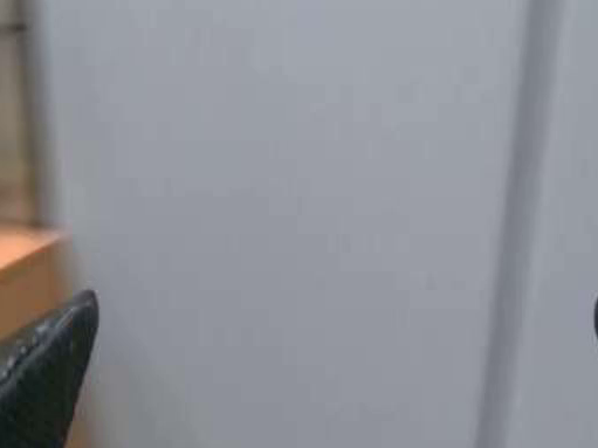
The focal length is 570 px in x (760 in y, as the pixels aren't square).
**The spot at pixel (364,436) closer than the spot at pixel (592,5)? Write 1 for yes and 0 for no.**
0

**Determine the distance from the spot at pixel (218,61) to the spot at pixel (592,5). I need it in m.**
Around 0.321 m.

**Judging by depth only, is the spot at pixel (119,325) nearer to the viewer than the spot at pixel (401,307)? Write 1 for yes and 0 for no.**
0

**Please estimate how far the spot at pixel (458,359) lies from the spot at pixel (364,436). I need it in m.**
Around 0.122 m.

**Estimate the distance that separates the spot at pixel (437,376) and the spot at pixel (401,307). I need it in m.**
Around 0.063 m.

